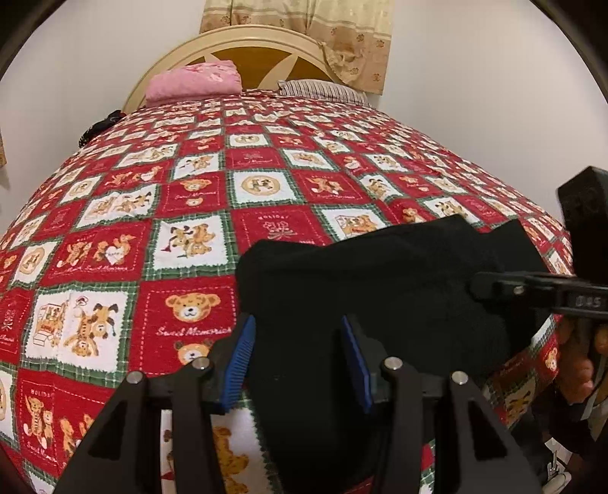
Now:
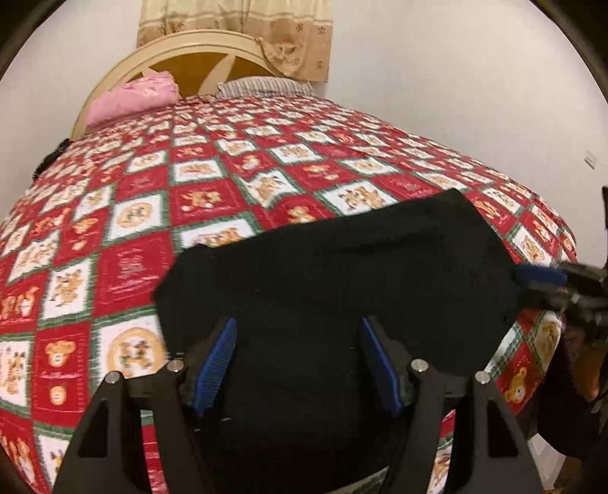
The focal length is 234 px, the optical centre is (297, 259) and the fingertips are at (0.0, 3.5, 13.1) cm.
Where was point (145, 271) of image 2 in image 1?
[297, 235]
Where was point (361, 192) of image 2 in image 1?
[450, 206]
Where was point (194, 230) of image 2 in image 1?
[332, 210]
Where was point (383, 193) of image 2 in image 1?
[465, 209]
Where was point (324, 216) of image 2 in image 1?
[431, 219]
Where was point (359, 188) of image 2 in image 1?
[448, 202]
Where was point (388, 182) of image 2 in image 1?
[465, 201]
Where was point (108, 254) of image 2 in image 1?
[243, 215]
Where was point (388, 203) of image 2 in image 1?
[471, 217]
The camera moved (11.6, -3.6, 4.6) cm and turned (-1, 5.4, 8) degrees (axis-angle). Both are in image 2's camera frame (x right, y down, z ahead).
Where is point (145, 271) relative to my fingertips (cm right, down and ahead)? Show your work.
Same point in image 1: (297, 235)
Lens distortion: too large to triangulate
Estimated depth ≈ 18.2 cm
Right of the camera ≈ -14.0 cm
Down from the camera ≈ 1.1 cm
From the fingertips = (right, down, depth) - fingertips = (-14.0, 1.1, 18.2) - (0.0, 3.5, 13.1) = (-14.0, -2.4, 5.1) cm
Between the fingers? no
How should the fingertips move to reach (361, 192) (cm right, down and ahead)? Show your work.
Same point in image 1: (450, 206)
Lens distortion: too large to triangulate
Estimated depth ≈ 27.5 cm
Right of the camera ≈ 8.1 cm
Down from the camera ≈ -8.3 cm
From the fingertips = (right, down, depth) - fingertips = (8.1, -8.3, 27.5) - (0.0, 3.5, 13.1) = (8.1, -11.8, 14.4) cm
Between the fingers? no
